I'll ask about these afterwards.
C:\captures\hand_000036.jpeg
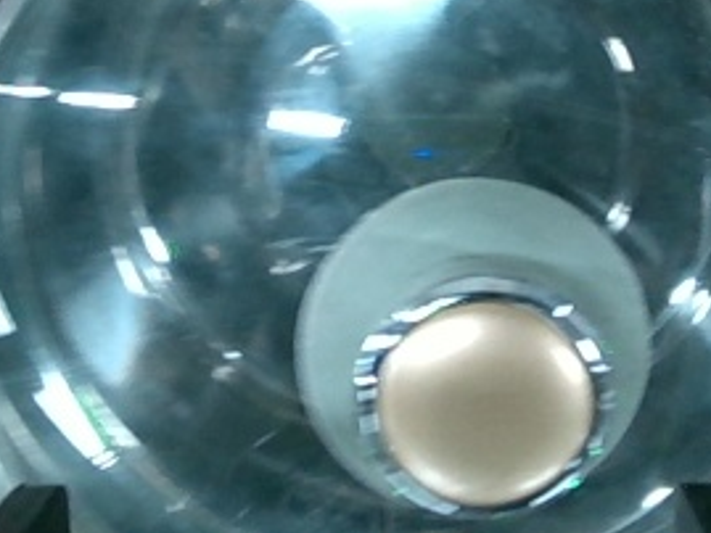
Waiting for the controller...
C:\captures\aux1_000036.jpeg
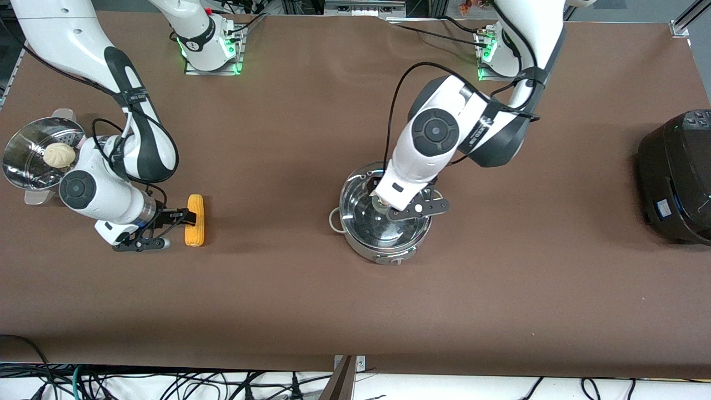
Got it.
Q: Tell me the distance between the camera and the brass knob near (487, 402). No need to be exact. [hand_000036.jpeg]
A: 176 mm.
